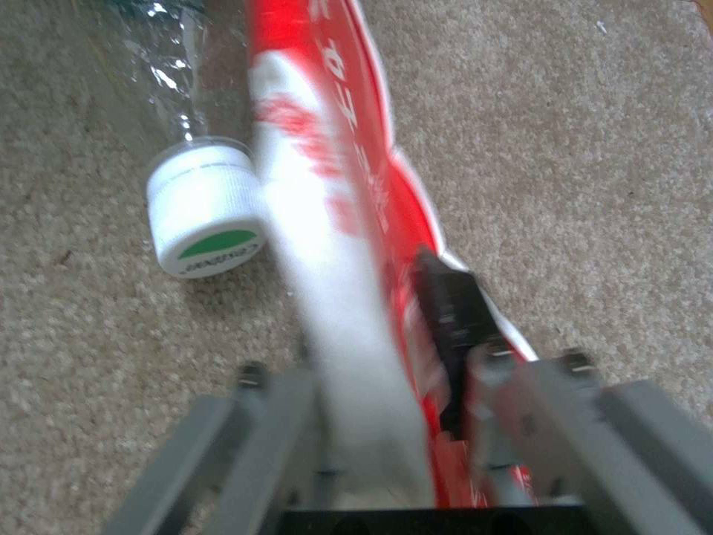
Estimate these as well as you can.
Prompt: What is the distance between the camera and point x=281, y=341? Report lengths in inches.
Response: 5.8 inches from the camera.

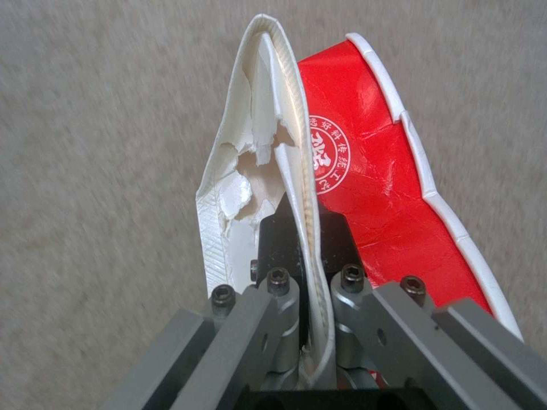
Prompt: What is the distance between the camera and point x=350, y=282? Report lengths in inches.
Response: 3.6 inches from the camera.

